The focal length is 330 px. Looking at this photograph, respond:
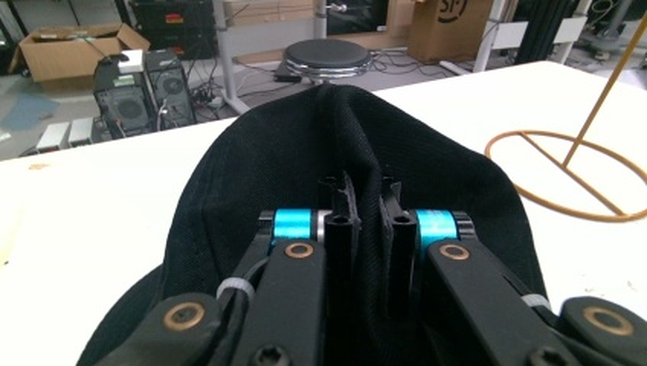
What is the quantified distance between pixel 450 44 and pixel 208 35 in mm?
1818

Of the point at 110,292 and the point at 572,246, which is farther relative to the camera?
the point at 572,246

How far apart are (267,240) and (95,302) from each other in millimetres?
207

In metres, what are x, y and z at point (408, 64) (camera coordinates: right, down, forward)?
(0.639, -0.894, 2.505)

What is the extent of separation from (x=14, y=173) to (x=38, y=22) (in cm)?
286.3

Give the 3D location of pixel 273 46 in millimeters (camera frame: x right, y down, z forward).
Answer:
(-272, -741, 1797)

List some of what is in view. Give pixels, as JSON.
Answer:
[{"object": "hat", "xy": [336, 138]}]

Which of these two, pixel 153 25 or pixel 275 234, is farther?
pixel 153 25

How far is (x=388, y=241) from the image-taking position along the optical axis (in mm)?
80

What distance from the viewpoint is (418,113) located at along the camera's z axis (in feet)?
1.488

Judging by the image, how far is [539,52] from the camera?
1376mm

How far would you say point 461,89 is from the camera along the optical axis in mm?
523

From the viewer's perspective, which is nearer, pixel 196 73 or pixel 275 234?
pixel 275 234

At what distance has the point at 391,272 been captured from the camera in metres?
0.080

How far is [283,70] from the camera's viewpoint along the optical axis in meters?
2.326

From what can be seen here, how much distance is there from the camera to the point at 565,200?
31.0 cm

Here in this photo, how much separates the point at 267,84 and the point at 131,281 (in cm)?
206.5

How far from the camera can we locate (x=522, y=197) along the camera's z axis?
314 millimetres
